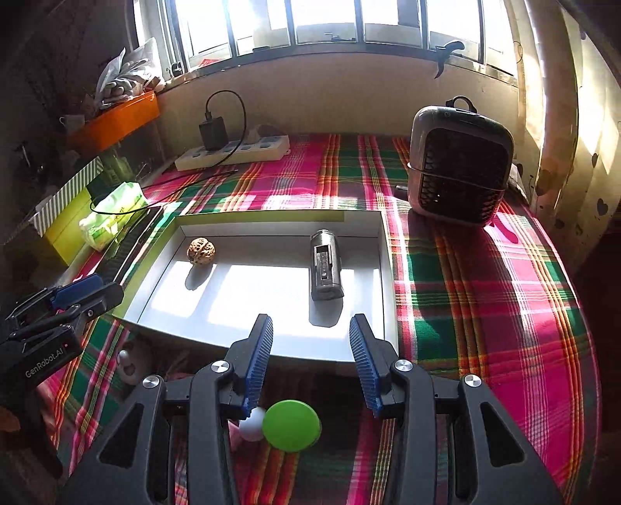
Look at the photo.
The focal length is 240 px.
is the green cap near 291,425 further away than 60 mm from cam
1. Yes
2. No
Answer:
1
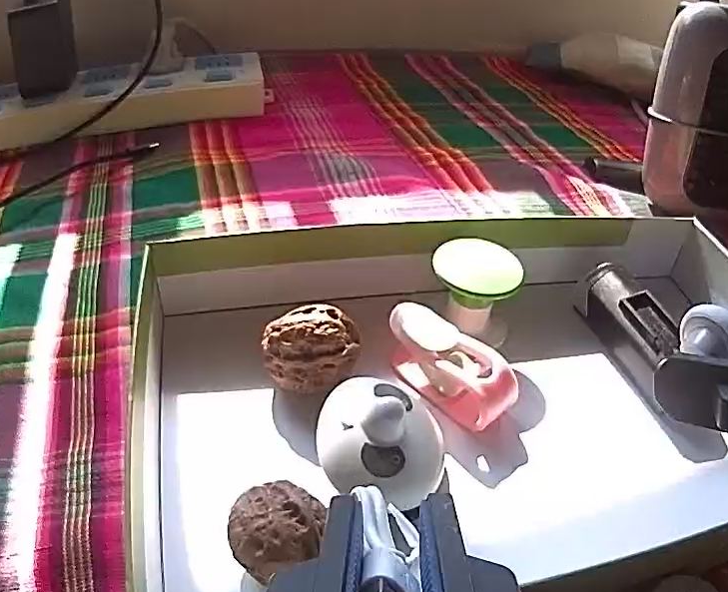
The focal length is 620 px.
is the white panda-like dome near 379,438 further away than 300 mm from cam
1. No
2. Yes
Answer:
1
